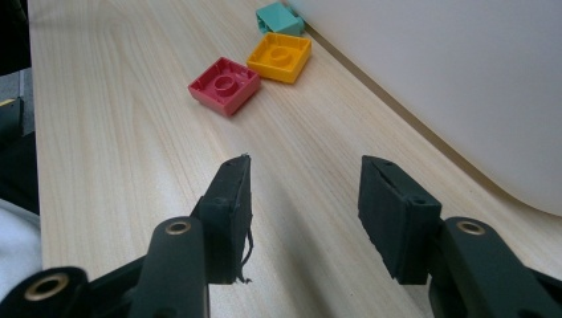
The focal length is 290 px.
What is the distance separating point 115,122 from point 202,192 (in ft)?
0.279

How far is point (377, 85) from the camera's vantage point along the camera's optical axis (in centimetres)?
17.4

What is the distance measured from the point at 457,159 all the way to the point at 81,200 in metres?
0.198

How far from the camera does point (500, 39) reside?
0.090 metres

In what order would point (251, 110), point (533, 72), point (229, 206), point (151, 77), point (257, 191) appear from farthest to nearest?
point (151, 77), point (251, 110), point (257, 191), point (533, 72), point (229, 206)

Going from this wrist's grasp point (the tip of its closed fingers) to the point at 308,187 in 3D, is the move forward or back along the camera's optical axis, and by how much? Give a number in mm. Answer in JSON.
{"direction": "forward", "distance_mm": 31}

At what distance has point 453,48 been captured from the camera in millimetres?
106

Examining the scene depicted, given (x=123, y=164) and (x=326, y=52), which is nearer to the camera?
(x=123, y=164)

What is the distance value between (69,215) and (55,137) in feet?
0.211

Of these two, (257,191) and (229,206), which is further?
(257,191)

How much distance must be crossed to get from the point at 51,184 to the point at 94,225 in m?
0.045

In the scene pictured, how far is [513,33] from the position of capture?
0.280 ft

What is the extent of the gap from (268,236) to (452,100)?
9.9cm

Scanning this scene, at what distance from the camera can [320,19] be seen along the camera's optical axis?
0.592ft

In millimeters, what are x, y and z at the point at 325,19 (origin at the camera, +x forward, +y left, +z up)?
(175, -27, 85)

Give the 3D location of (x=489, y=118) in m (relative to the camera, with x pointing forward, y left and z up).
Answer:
(0.107, -0.079, 0.015)

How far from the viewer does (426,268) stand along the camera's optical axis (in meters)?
0.065

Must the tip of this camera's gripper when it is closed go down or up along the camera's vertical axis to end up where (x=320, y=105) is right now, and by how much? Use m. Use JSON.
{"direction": "up", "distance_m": 0.038}

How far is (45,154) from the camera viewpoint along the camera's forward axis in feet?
0.583

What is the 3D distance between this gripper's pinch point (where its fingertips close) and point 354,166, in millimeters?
45

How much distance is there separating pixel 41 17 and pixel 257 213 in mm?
300

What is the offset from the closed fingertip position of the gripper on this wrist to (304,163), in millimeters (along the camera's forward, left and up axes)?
(39, -4, 4)

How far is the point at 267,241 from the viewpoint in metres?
0.132

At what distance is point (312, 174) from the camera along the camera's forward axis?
14.7cm

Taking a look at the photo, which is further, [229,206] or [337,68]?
[337,68]

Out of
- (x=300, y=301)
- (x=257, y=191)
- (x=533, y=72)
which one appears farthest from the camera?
(x=257, y=191)

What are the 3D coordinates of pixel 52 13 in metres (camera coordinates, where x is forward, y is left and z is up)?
(0.274, 0.218, 0.139)
